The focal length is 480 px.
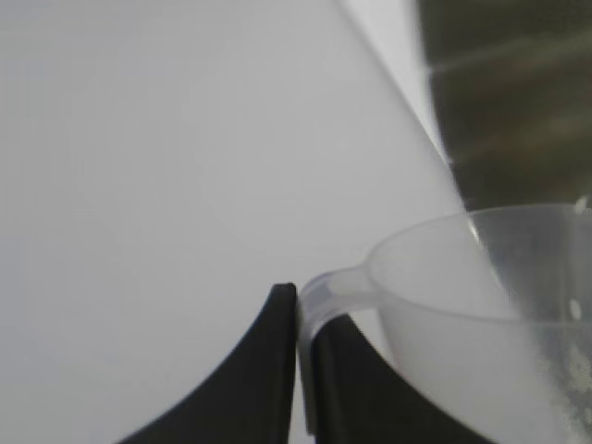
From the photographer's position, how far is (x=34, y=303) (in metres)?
0.393

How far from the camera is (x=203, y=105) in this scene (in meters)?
0.417

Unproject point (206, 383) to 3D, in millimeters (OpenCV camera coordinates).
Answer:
(-15, 27, 75)

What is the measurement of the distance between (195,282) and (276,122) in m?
0.153

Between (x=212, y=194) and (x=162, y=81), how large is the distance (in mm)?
108

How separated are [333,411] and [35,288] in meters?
0.396

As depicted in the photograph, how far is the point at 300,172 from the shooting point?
16.27 inches

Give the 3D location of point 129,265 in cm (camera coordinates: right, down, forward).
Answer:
(-14.3, 4.6, 40.0)

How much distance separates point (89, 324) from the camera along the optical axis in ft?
1.290

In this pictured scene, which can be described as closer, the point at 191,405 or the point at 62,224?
the point at 191,405

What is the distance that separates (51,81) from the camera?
0.413 metres

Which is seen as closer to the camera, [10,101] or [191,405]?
[191,405]

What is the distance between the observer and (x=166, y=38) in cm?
42.1

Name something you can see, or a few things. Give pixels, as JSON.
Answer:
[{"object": "plastic cup", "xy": [481, 315]}]

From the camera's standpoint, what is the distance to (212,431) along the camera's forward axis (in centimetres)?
6.2

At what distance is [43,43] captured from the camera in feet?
1.364

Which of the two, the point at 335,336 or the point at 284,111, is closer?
the point at 335,336

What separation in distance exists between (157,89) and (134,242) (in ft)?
0.439
